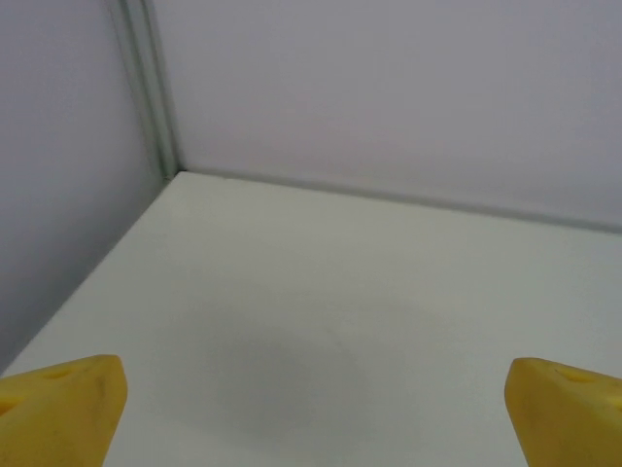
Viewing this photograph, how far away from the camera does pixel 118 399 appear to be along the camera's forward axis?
92 millimetres

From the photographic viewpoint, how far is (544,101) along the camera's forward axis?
0.400 metres

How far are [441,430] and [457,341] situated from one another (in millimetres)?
77

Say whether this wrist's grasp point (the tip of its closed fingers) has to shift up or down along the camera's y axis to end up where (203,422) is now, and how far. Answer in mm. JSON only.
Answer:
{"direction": "down", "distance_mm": 96}

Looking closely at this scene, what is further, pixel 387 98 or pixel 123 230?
pixel 123 230

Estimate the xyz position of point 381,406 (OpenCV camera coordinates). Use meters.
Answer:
(0.052, 0.123, 0.272)

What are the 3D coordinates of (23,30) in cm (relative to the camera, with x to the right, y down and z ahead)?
(-24.6, -17.5, 32.7)

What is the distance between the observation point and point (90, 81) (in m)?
0.411

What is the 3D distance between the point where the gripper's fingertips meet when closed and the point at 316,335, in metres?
0.228

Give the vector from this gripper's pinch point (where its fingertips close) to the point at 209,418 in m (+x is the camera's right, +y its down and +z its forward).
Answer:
(-0.071, 0.094, 0.170)

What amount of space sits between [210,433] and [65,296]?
26.9 cm

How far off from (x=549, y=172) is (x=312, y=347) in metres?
0.355

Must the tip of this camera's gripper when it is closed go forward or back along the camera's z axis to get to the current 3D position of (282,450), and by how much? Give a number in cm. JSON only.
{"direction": "forward", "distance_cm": 15.5}

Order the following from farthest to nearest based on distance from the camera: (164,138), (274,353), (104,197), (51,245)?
(164,138), (104,197), (51,245), (274,353)

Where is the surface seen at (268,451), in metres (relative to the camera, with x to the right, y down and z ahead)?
(-0.026, 0.143, 0.247)

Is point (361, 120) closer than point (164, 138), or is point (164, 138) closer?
point (361, 120)

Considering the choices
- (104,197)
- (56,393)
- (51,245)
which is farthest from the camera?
(104,197)

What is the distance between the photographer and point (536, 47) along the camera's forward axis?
0.370 meters

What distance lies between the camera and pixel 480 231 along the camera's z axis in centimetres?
42.0

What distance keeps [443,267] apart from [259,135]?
0.291m

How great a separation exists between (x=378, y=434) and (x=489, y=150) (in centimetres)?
34.5

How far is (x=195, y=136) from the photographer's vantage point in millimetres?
537

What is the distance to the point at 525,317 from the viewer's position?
33.2 centimetres

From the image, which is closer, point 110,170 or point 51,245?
point 51,245

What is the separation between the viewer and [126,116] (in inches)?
18.84

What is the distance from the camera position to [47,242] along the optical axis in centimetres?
38.8

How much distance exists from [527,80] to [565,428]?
414 mm
